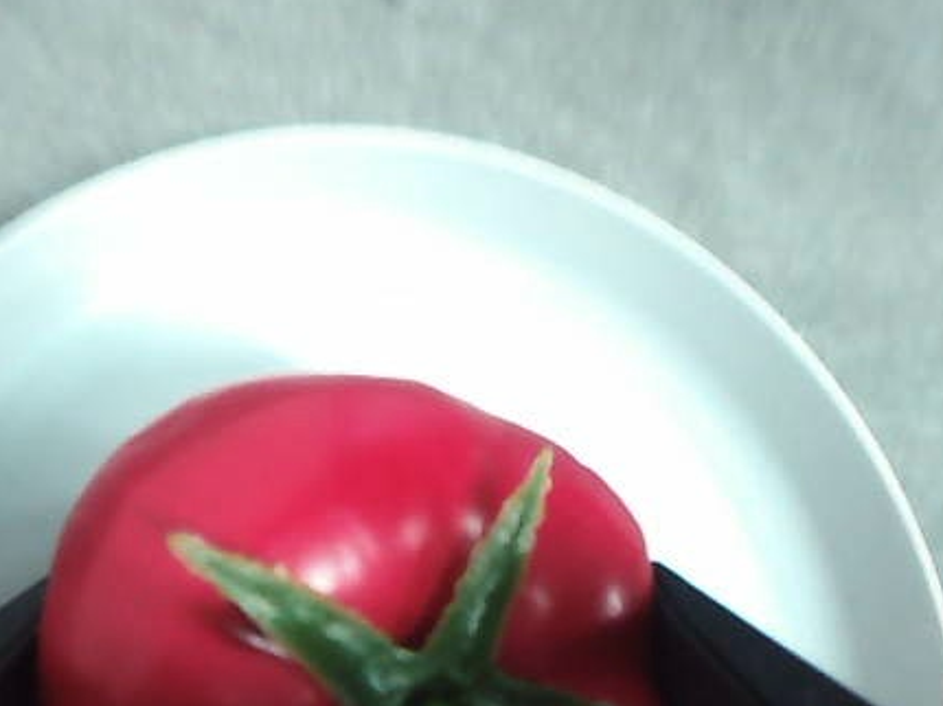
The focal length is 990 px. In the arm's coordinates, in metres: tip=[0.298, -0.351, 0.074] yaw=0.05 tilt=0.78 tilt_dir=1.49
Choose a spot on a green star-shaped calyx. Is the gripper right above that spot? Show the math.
Green star-shaped calyx: at (435, 696)
Where the gripper would land: (368, 597)
Gap right in the image ≈ 0.002 m
Gap up in the image ≈ -0.013 m
Image right, in the arm's axes = (cos(yaw), sin(yaw)) = (cos(0.05), sin(0.05)) = (0.999, 0.050)
Image up, in the arm's axes = (-sin(yaw), cos(yaw)) = (-0.050, 0.999)
Move = gap right × image right + gap up × image up = 0.002 × (0.999, 0.050) + (-0.013) × (-0.050, 0.999) = (0.003, -0.013) m
Target = tip + move = (0.298, -0.351) + (0.003, -0.013) = (0.301, -0.364) m
Distance to move = √(0.003² + (-0.013)²) = 0.013 m
Lined up (within 0.02 m)? 0.013 < 0.02, so yes
